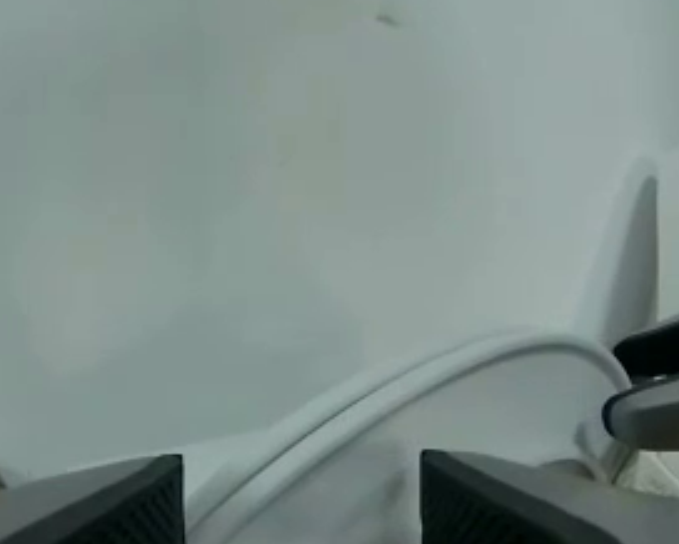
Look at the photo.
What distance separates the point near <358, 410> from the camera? 11.1 cm
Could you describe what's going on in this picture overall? A close-up view shows a large, smooth whitish surface with a curved, rounded double edge sweeping across the lower part. Two dark, ridged gripper fingers reach in from the bottom corners, and a grey and black part pokes in from the right.
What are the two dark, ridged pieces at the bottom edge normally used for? They look like gripper fingers, which are used for grasping and holding things.
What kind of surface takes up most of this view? A smooth, pale white surface
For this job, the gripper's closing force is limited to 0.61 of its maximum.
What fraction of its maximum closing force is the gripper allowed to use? The gripper may use up to 0.61 of its maximum closing force.
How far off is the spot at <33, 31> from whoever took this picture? 19.6 cm
